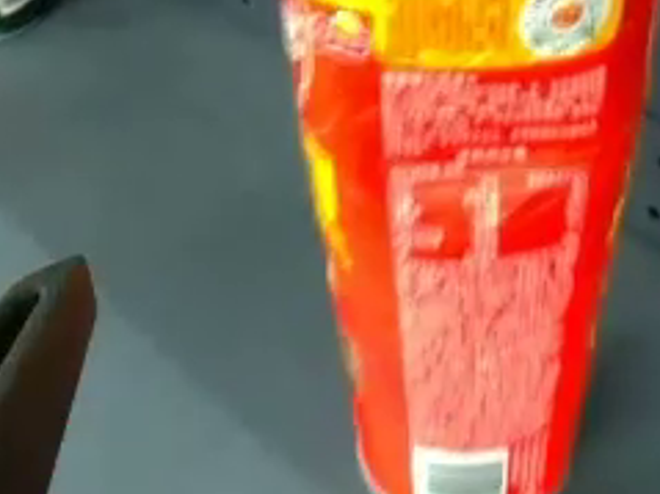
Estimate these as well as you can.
Prompt: camera to pixel column 109, row 230 distance pls
Roughly is fine.
Response: 36cm

Prompt: Could you estimate how far pixel column 164, row 189 is from the camera? Roughly is fine.
Response: 37cm

Prompt: If you measured straight from pixel column 131, row 315 to pixel column 4, row 81 with a ruler, what would you get? Roughly is fine.
Response: 17cm

Prompt: Which is nearer to the camera, would you say: pixel column 4, row 81 or pixel column 255, row 197?
Response: Pixel column 255, row 197

Prompt: How far does the camera sit from pixel column 120, row 360? Roughly is fine.
Response: 31cm

Prompt: Camera-to-pixel column 98, row 144 range? Roughly is fine.
Response: 40cm

Prompt: In this picture, how far from the camera is pixel column 131, row 315? Roughly is fine.
Response: 33cm

